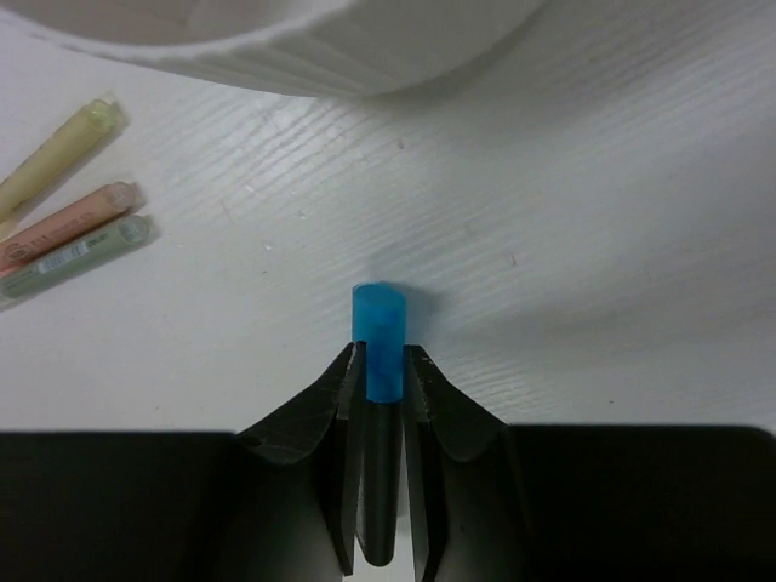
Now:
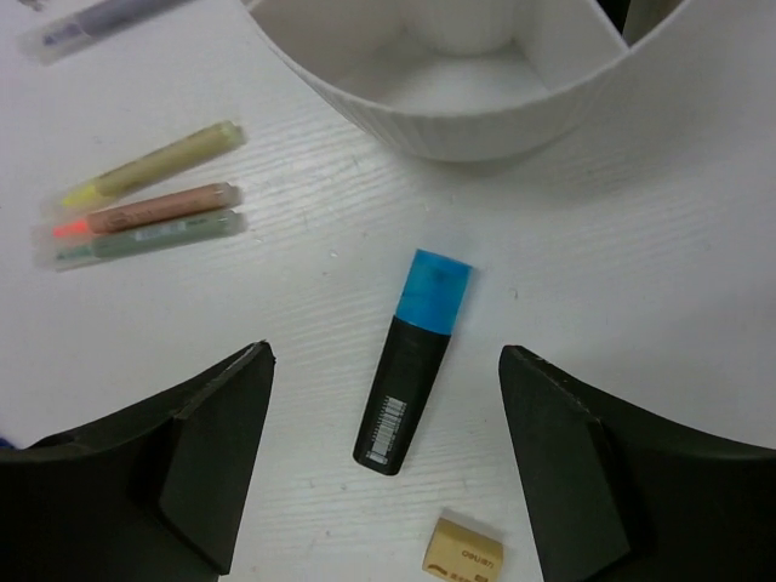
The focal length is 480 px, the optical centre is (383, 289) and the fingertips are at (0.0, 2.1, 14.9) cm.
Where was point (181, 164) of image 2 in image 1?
[61, 169]
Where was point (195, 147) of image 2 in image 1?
[67, 145]
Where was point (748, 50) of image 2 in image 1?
out of view
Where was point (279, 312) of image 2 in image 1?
[224, 328]
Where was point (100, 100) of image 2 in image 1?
out of view
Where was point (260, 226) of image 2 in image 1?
[175, 227]
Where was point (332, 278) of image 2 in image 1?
[275, 276]
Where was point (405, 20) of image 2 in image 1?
out of view
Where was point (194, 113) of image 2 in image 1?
[62, 98]
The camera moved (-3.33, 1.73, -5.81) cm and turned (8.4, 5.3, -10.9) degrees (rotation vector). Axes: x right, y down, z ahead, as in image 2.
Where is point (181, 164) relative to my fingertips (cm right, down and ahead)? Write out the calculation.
Match in image 1: (61, 169)
Lens distortion: small
With the camera's turn undone = (61, 169) rotated by (-8.4, -5.3, 10.9) degrees = (29, 172)
Parallax in x = 29 - 181 = -152 px
Pixels from centre = 29 - 383 = -354 px
Depth = (focal length * move right - pixels from centre * move ahead) / parallax = (480 * (-3.33) - (-354) * (-5.81)) / (-152) = (-1598.4 - 2056.74) / (-152) = -3655.14 / (-152) = 24.0 cm
Right of the camera ~ -10.3 cm
Down from the camera ~ -6.3 cm
Offset = (right, down, depth) - fingertips = (-10.3, -6.3, 24.0) - (0.0, 2.1, 14.9) = (-10.3, -8.4, 9.1) cm
Is that point where the fingertips would close? no
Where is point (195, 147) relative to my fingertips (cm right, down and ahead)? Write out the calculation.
Match in image 1: (67, 145)
Lens distortion: small
With the camera's turn undone = (67, 145) rotated by (-8.4, -5.3, 10.9) degrees = (43, 150)
Parallax in x = 43 - 195 = -152 px
Pixels from centre = 43 - 383 = -340 px
Depth = (focal length * move right - pixels from centre * move ahead) / parallax = (480 * (-3.33) - (-340) * (-5.81)) / (-152) = (-1598.4 - 1975.4) / (-152) = -3573.8 / (-152) = 23.5 cm
Right of the camera = (x - centre x) * depth / focal length = (195 - 383) * 23.5 / 480 = -9.2 cm
Down from the camera = (y - centre y) * depth / focal length = (147 - 289) * 23.5 / 480 = -7.0 cm
Offset = (right, down, depth) - fingertips = (-9.2, -7.0, 23.5) - (0.0, 2.1, 14.9) = (-9.2, -9.1, 8.6) cm
Is that point where the fingertips would close? no
